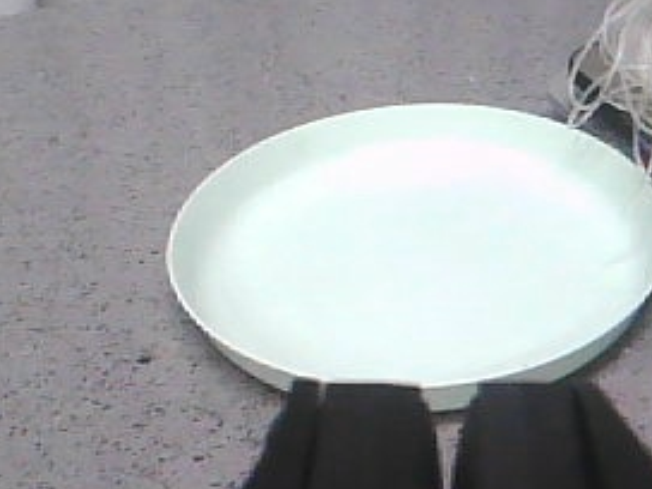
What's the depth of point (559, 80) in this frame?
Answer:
514 millimeters
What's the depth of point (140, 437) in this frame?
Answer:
389 millimeters
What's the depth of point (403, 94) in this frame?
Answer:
570 millimeters
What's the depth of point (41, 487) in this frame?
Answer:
376 millimeters
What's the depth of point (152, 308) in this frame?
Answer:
447 millimeters
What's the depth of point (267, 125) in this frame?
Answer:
560 millimeters
